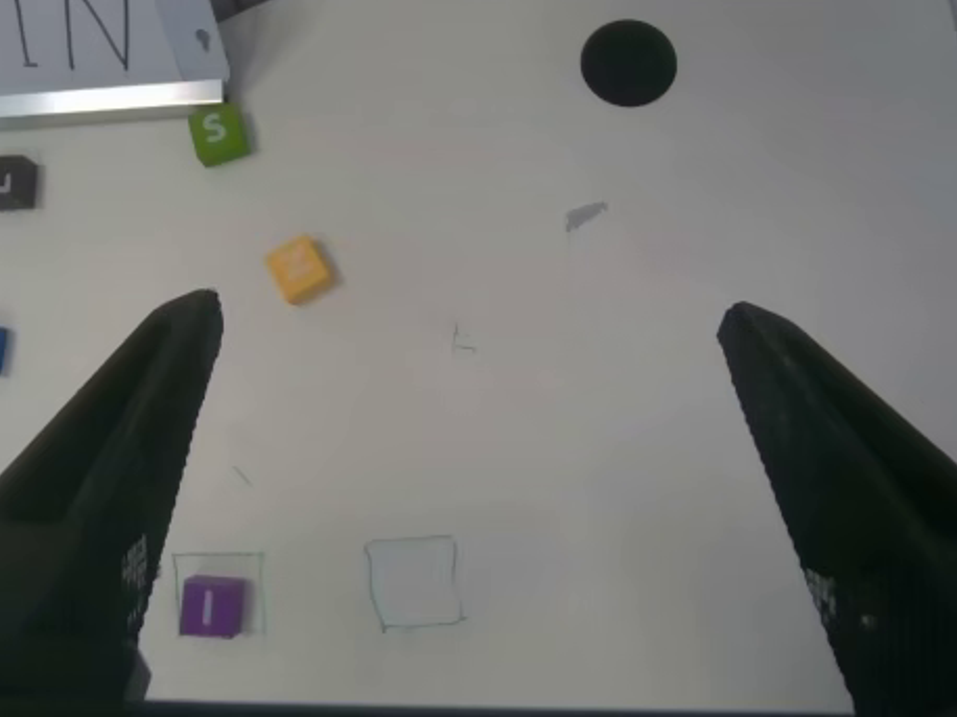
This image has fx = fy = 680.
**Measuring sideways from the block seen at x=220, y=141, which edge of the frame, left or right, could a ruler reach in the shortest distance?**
Left

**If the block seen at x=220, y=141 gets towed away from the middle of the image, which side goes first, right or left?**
Left

